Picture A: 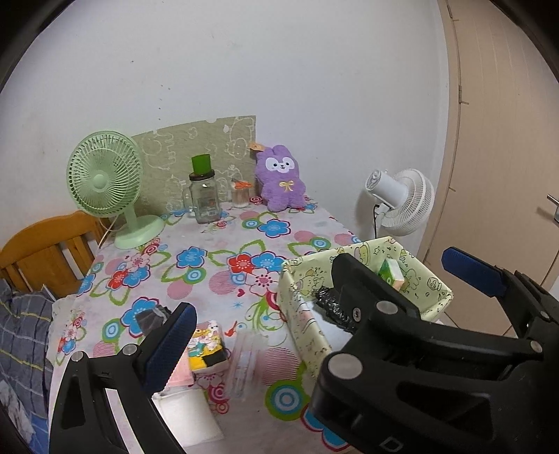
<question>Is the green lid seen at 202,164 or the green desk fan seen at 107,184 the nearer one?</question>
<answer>the green desk fan</answer>
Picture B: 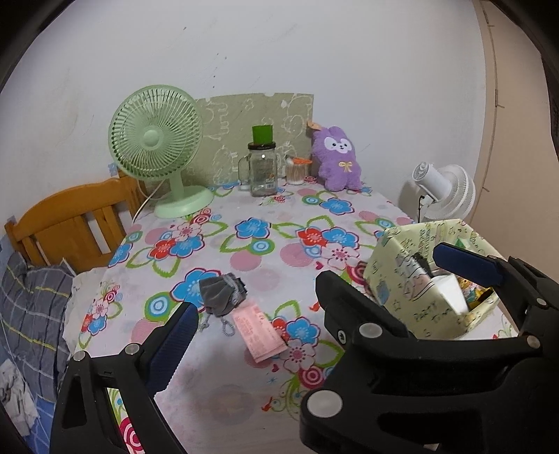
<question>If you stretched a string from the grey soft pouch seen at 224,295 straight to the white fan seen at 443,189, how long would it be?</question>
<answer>~83.0 cm</answer>
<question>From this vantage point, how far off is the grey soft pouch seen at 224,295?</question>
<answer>~25.3 cm</answer>
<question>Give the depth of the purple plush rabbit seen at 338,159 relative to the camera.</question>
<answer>~56.3 cm</answer>
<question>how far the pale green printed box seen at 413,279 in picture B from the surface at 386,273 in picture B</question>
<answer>~4.9 cm</answer>
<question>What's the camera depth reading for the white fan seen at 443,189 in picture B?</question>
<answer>~62.8 cm</answer>
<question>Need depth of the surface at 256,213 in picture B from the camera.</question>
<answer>~48.4 cm</answer>
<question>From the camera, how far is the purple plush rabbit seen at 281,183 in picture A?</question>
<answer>~60.3 cm</answer>
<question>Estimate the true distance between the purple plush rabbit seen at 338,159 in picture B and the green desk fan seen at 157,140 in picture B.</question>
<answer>~46.3 cm</answer>
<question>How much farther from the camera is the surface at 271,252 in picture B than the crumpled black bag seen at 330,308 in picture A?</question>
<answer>8.7 cm</answer>
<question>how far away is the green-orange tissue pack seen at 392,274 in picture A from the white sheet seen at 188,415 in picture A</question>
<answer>~32.4 cm</answer>
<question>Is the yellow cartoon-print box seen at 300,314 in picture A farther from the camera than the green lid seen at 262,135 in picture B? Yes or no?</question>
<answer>no</answer>
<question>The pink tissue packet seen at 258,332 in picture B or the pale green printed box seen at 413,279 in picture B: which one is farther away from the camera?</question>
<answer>the pink tissue packet</answer>
